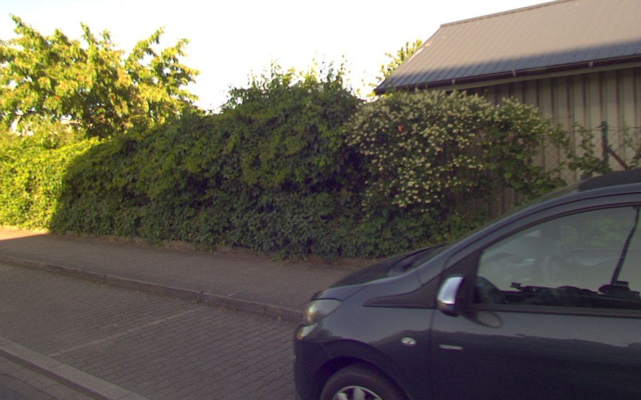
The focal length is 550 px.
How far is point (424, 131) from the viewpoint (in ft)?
20.8

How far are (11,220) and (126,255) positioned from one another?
6167 millimetres

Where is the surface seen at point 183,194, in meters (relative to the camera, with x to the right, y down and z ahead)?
(-2.28, -0.09, 9.05)

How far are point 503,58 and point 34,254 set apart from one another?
8.20 metres

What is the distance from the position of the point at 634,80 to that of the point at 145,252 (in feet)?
24.0

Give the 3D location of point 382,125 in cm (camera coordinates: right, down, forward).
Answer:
(73, -87, 661)

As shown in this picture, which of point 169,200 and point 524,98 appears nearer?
point 524,98

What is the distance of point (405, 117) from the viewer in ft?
21.3

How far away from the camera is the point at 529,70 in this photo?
624 cm

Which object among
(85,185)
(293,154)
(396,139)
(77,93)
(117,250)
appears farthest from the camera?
(77,93)

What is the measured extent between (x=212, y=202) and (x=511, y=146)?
499cm

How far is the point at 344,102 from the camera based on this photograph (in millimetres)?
7288

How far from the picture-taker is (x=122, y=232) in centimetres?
1041

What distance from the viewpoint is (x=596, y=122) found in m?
6.33

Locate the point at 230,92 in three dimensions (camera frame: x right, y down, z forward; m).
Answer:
(-1.42, -1.64, 8.54)

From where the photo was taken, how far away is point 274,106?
7990mm

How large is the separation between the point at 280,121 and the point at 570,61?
371 cm

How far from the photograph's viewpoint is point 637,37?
19.2ft

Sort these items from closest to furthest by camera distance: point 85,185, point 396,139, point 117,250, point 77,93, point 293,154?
point 396,139 < point 293,154 < point 117,250 < point 85,185 < point 77,93

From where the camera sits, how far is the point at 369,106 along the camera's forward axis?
25.6 ft

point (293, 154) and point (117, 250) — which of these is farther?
point (117, 250)

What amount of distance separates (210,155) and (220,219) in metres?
1.06

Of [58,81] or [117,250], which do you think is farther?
[58,81]
